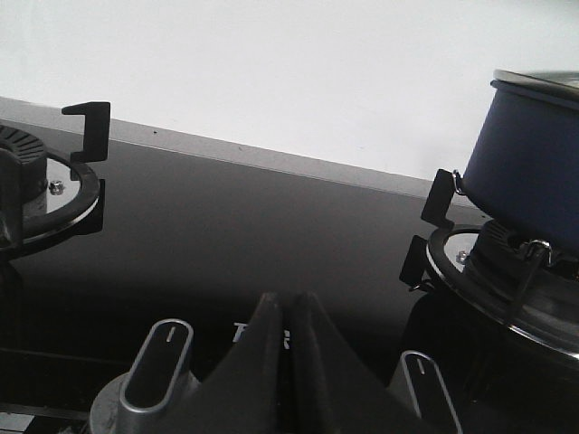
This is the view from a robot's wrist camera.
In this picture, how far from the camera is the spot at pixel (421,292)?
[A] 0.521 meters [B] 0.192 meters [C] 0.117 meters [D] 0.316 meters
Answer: D
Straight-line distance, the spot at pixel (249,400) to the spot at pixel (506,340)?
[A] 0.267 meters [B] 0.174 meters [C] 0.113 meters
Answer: A
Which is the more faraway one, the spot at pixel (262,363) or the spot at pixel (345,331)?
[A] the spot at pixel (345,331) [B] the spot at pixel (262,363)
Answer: A
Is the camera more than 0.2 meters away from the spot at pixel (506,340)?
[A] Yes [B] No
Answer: A
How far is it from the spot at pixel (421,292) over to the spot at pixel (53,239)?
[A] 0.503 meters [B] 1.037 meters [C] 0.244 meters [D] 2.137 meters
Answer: C
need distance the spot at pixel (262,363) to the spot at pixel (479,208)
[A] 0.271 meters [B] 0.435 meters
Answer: A
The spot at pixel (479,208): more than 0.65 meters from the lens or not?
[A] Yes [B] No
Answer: B
